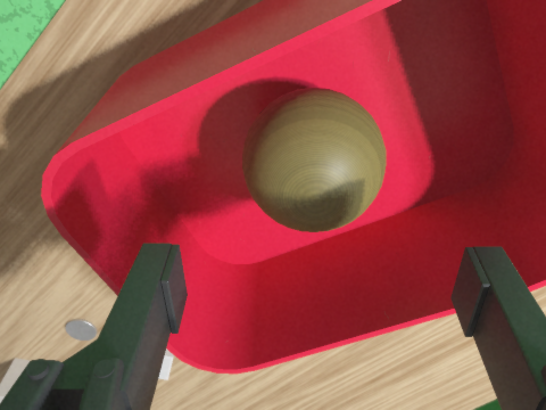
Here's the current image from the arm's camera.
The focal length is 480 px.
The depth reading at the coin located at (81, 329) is 349 millimetres.
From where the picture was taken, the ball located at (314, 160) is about 191 millimetres away.
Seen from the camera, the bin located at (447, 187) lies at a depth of 269 millimetres.
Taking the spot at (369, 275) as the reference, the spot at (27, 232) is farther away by 49 millimetres.
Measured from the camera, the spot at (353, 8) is 143 millimetres away.
